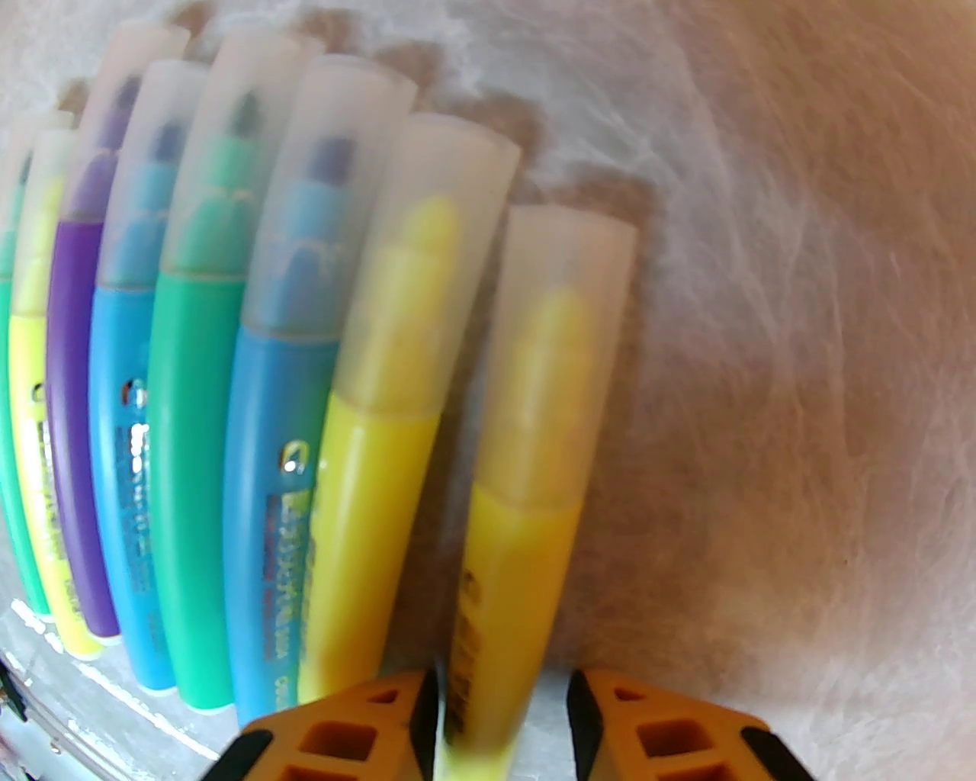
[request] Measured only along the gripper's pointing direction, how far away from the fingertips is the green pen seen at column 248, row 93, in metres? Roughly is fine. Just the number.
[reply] 0.01
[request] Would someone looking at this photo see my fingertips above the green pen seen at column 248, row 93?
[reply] no
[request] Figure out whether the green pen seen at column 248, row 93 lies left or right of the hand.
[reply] left
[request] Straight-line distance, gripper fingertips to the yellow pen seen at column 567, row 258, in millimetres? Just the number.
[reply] 76
